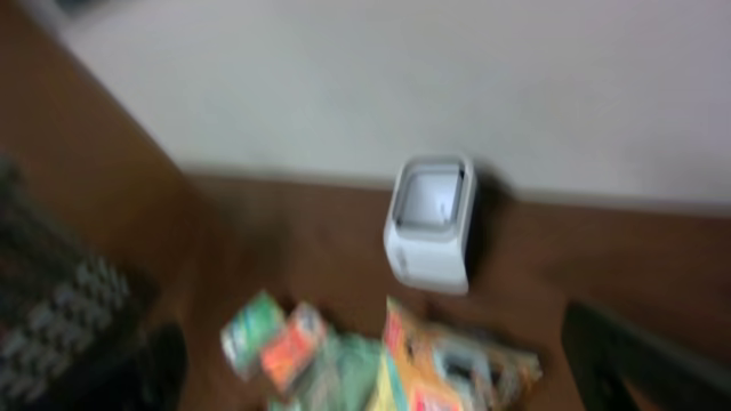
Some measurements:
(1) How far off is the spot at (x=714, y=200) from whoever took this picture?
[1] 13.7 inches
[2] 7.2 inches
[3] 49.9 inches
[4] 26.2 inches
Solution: [1] 13.7 inches
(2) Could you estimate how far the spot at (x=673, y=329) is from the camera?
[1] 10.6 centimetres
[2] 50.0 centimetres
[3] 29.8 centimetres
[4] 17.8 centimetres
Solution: [3] 29.8 centimetres
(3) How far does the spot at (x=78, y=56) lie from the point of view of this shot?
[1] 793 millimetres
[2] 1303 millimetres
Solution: [1] 793 millimetres
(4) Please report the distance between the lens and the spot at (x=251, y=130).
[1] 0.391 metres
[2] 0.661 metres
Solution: [2] 0.661 metres
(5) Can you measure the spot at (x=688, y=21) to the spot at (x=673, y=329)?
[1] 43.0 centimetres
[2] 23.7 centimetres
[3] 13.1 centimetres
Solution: [2] 23.7 centimetres
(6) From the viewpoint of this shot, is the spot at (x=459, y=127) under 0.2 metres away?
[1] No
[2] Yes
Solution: [1] No
